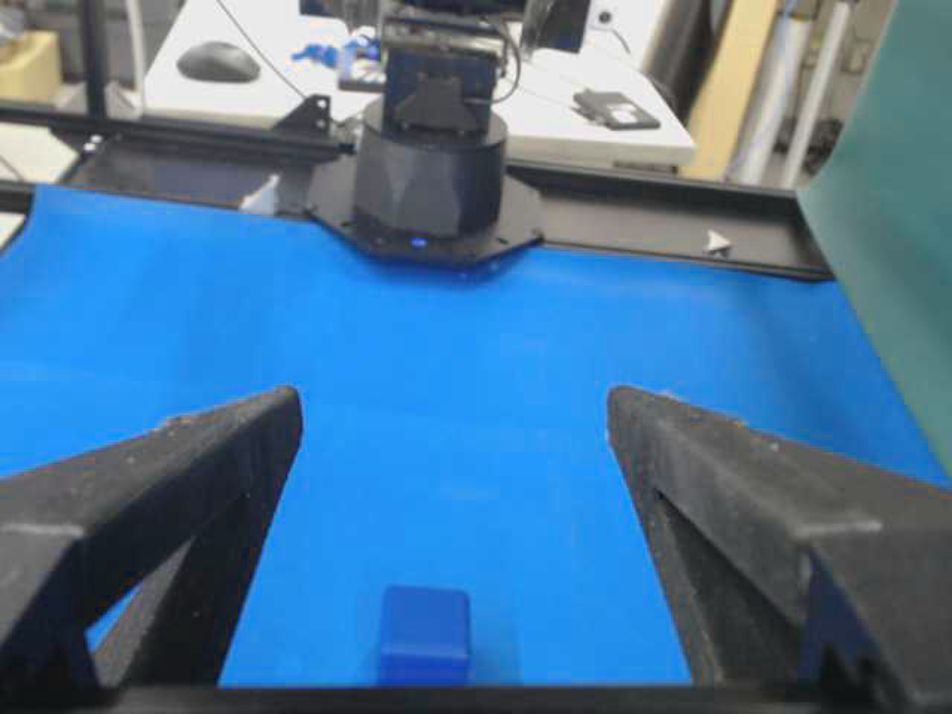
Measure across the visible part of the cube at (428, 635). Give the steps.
Actual span ≈ 3.9 cm
Edges: (380, 635), (469, 635)
Span in the image = 469 − 380 = 89 px
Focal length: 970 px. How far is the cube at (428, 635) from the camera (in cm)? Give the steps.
Distance = focal length × actual span ÷ span in the image = 970 × 3.9 ÷ 89 = 42.5 cm
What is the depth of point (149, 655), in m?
0.118
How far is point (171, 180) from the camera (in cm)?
84.6
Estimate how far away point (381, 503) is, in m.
0.546
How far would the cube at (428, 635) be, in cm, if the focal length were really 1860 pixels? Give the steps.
Distance = focal length × actual span ÷ span in the image = 1860 × 3.9 ÷ 89 = 81.5 cm
